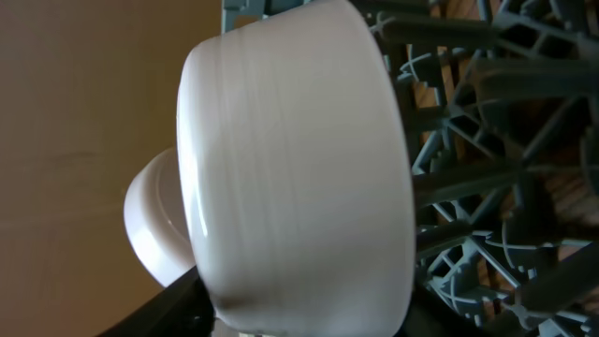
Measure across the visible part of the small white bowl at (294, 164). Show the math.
Physical span ≈ 5.4 cm
Edges: (181, 186), (408, 162)
Span in pixels = √((408 - 181)² + (186 - 162)²) = 228 px
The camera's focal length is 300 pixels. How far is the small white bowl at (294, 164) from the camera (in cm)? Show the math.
Distance = focal length × physical span / span in pixels = 300 × 5.4 / 228 = 7.1 cm
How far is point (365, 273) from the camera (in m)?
0.075
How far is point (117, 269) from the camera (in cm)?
73.9
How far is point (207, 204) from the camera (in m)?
0.074
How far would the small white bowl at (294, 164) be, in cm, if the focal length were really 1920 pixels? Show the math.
Distance = focal length × physical span / span in pixels = 1920 × 5.4 / 228 = 45.5 cm
